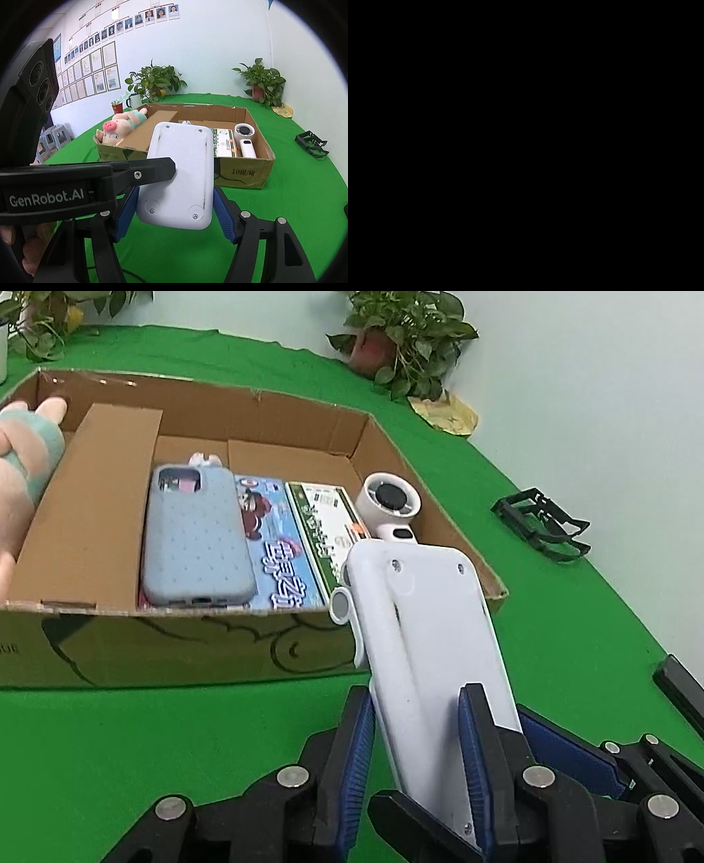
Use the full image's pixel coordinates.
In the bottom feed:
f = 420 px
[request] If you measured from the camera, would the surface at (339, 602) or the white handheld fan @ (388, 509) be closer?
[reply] the surface at (339, 602)
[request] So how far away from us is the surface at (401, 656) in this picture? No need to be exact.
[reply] 12 centimeters
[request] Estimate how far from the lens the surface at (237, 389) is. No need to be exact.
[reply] 45 centimeters
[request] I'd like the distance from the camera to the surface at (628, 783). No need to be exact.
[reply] 12 centimeters
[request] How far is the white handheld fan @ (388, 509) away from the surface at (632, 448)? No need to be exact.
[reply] 50 centimeters
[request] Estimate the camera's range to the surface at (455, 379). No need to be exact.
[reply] 100 centimeters
